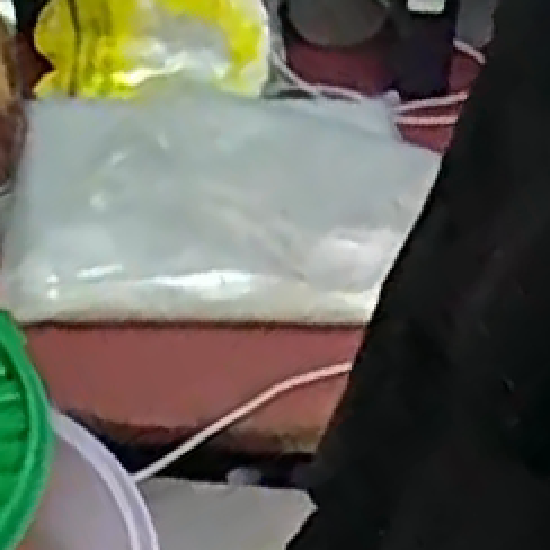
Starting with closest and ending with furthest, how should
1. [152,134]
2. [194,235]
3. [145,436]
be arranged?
[145,436], [194,235], [152,134]

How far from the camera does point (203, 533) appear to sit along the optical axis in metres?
0.93

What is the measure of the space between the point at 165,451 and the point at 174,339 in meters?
0.10

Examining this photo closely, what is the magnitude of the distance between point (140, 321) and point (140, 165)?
6.31 inches

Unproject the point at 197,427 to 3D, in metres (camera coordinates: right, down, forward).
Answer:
(-0.054, 0.104, 0.973)

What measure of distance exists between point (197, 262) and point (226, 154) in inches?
5.41

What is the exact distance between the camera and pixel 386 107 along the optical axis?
129.6 cm

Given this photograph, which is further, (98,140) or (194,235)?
(98,140)

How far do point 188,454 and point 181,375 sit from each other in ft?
0.21

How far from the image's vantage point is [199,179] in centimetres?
112.5

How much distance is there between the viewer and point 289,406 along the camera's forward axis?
3.246ft

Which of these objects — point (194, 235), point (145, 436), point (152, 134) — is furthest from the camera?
point (152, 134)

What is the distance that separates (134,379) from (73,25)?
50.5 cm

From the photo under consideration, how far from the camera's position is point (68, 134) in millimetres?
1213

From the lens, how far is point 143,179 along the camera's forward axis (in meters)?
1.12

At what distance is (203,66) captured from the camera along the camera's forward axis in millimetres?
1328

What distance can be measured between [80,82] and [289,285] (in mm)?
393

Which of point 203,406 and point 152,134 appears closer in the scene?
point 203,406

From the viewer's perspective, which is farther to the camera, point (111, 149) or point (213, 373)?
point (111, 149)

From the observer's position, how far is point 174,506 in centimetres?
92.8

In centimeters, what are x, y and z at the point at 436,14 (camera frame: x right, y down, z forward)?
(15.3, -24.7, 133.6)

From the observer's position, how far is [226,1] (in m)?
1.37

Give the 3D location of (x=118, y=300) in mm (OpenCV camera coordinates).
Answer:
(-116, 19, 1042)
